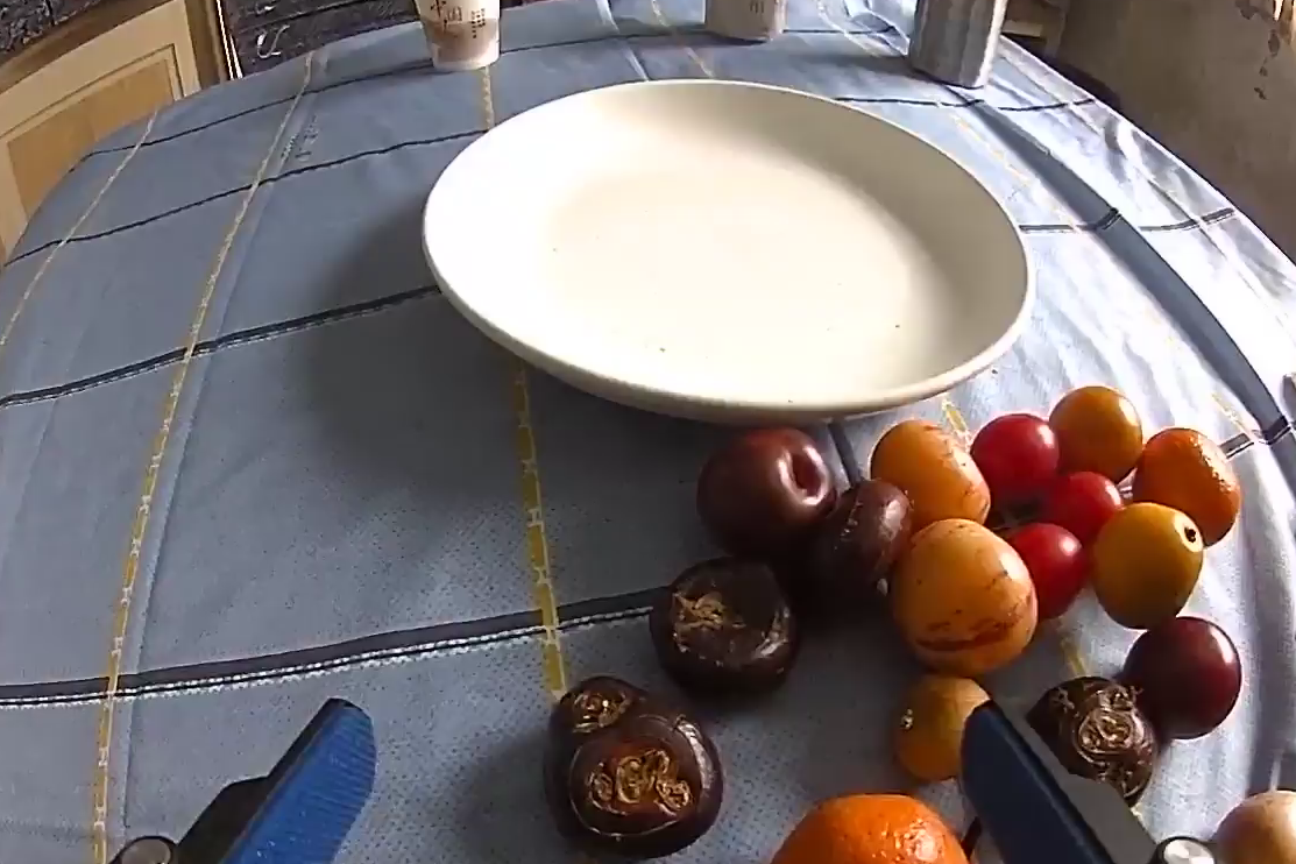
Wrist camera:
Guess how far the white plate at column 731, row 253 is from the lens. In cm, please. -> The z-distance from the camera to the white plate at column 731, row 253 is 29.7 cm.
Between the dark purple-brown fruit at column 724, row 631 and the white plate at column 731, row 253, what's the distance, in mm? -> The real-world distance between the dark purple-brown fruit at column 724, row 631 and the white plate at column 731, row 253 is approximately 183 mm.
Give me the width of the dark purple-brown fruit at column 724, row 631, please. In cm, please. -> A grasp on the dark purple-brown fruit at column 724, row 631 requires a jaw opening of about 3.9 cm.
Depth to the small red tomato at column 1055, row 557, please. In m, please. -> The small red tomato at column 1055, row 557 sits 0.191 m from the camera.
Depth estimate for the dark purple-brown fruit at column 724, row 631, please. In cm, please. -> Looking through the camera, the dark purple-brown fruit at column 724, row 631 is about 18.4 cm away.
